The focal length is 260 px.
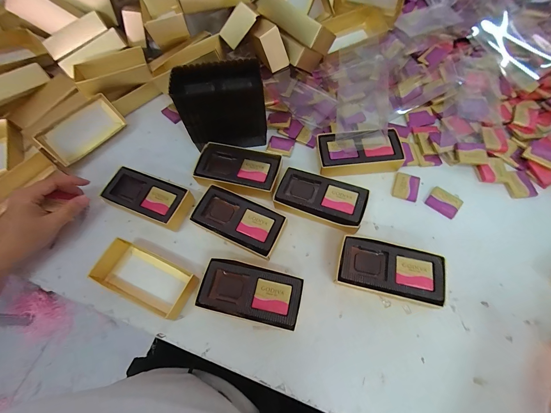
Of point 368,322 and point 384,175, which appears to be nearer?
point 368,322

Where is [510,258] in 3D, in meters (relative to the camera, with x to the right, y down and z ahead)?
(0.292, 0.064, 0.325)

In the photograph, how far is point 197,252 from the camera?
0.35 metres

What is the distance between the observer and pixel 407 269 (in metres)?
0.29

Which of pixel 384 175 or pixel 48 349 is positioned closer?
pixel 384 175

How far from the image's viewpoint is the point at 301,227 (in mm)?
351

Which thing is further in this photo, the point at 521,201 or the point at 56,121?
the point at 56,121

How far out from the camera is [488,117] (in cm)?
39.6

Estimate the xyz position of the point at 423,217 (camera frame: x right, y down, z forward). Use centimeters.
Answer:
(20.0, 1.5, 35.3)

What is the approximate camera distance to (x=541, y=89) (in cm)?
40.9

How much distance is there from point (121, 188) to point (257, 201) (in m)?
0.19

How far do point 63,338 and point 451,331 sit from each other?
1.27 metres

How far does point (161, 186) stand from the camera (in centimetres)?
36.0

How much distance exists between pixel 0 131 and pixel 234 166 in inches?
16.84

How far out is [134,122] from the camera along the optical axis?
45.7 cm

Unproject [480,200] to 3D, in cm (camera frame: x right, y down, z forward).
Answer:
(27.8, -0.8, 35.6)

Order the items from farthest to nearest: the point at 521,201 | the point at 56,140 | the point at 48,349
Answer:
the point at 48,349
the point at 56,140
the point at 521,201

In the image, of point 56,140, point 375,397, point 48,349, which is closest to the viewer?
point 375,397

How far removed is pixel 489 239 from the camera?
1.102 feet

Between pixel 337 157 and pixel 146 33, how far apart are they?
0.39 metres

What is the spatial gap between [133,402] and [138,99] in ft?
1.45

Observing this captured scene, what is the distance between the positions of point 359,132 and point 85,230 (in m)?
0.41

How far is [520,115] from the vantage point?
400mm
